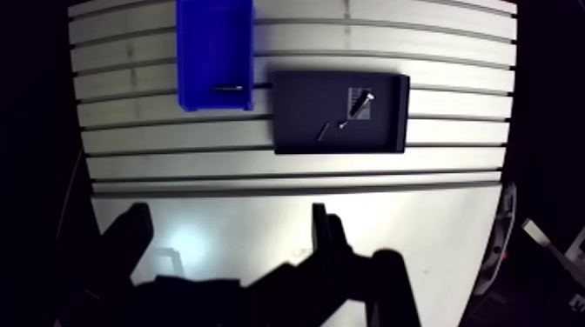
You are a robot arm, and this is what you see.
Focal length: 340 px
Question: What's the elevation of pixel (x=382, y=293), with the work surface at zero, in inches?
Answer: About 17 inches

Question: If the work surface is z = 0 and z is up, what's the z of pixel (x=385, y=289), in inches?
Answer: About 17 inches

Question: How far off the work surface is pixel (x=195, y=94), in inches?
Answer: About 1 inch

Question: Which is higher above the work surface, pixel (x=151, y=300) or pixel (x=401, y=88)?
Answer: Pixel (x=151, y=300)

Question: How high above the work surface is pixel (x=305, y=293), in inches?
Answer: About 17 inches

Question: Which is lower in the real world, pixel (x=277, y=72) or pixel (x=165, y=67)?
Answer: Pixel (x=165, y=67)

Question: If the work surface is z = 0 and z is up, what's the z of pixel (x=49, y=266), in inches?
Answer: About 17 inches

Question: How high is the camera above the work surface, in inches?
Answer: About 20 inches

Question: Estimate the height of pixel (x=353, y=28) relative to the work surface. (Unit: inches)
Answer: About 0 inches

